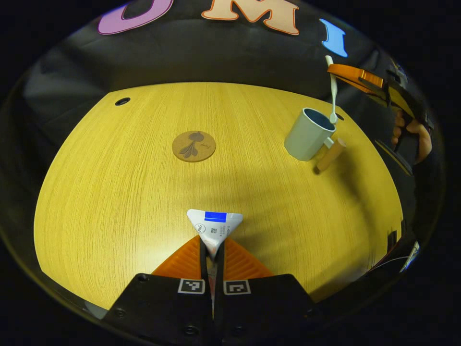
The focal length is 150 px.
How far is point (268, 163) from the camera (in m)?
0.244
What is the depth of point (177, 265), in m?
0.085
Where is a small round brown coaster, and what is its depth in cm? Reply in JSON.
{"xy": [194, 142], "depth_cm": 24.8}
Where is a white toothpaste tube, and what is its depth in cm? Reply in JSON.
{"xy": [216, 225], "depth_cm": 12.6}
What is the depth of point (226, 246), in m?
0.117
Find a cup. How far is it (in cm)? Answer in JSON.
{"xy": [312, 130], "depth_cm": 19.9}
